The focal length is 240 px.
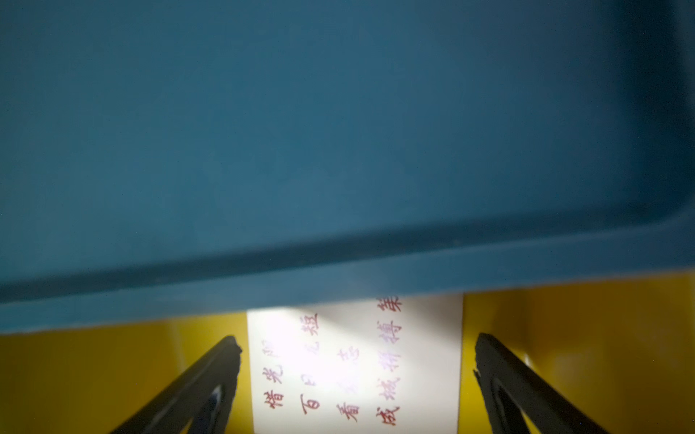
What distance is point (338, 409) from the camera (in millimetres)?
121

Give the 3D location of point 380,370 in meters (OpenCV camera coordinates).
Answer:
(0.014, 0.069, 0.116)

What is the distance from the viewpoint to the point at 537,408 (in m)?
0.066

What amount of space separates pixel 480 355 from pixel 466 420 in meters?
0.040

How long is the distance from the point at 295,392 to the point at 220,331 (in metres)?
0.048

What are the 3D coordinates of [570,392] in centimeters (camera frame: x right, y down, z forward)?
(7.6, 5.8, 8.4)

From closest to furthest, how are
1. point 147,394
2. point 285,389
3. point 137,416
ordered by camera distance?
point 137,416 → point 147,394 → point 285,389

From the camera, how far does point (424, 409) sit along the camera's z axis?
0.114m

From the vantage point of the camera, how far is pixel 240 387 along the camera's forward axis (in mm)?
126

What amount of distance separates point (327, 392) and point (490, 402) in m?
0.073

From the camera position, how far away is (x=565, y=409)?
2.40 inches

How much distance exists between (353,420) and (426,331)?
5.7cm

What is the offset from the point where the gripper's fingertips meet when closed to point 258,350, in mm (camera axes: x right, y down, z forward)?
(-48, 15, 30)

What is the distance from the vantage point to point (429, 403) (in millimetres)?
114

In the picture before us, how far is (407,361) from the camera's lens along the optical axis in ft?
0.374

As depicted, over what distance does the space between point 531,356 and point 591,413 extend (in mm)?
27

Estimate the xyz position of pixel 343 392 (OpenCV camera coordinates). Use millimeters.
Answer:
(-4, 82, 120)

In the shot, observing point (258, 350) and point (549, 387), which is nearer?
point (549, 387)

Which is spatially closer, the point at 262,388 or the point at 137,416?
the point at 137,416

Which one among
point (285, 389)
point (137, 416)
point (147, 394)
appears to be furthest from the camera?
point (285, 389)

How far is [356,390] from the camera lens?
0.119 meters

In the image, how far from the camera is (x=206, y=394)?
77mm

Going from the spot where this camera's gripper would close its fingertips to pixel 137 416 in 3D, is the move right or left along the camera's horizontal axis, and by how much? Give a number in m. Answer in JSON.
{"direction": "left", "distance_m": 0.053}

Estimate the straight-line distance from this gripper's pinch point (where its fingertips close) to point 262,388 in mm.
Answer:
66

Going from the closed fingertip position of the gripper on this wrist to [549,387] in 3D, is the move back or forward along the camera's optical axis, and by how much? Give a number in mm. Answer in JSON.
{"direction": "back", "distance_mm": 27}

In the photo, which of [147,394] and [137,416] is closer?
[137,416]
